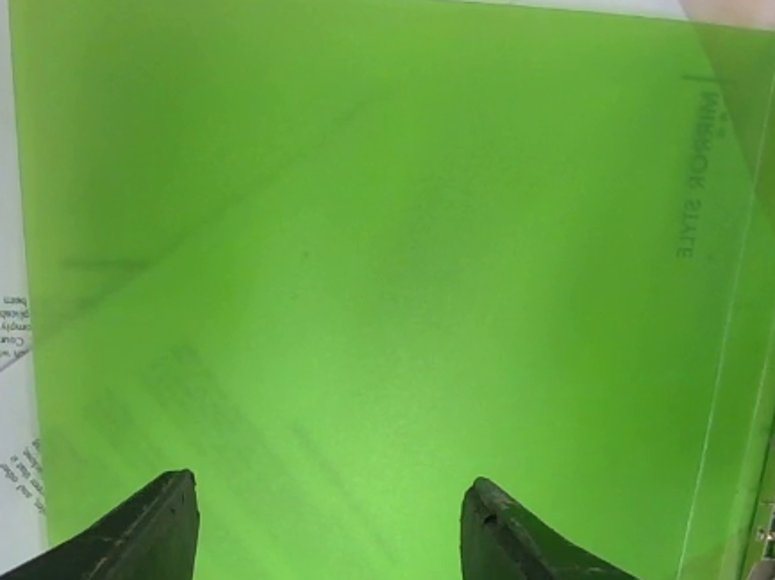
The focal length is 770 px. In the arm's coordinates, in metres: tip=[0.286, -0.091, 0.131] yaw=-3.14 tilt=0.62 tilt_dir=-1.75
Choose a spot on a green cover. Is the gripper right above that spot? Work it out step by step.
Green cover: at (406, 220)
Going straight down, the gripper lands at: (278, 366)
Error right in the picture ≈ 0.042 m
Error up in the picture ≈ 0.048 m
Picture right, in the arm's axes = (cos(yaw), sin(yaw)) = (cos(-3.14), sin(-3.14)) = (-1.000, -0.002)
Picture up, in the arm's axes = (-sin(yaw), cos(yaw)) = (0.002, -1.000)
Move = error right × picture right + error up × picture up = 0.042 × (-1.000, -0.002) + 0.048 × (0.002, -1.000) = (-0.042, -0.048) m
New position = tip + move = (0.286, -0.091) + (-0.042, -0.048) = (0.244, -0.139) m
Distance to move = √((-0.042)² + (-0.048)²) = 0.064 m
Lined up (within 0.02 m)? 0.064 ≥ 0.02, so no
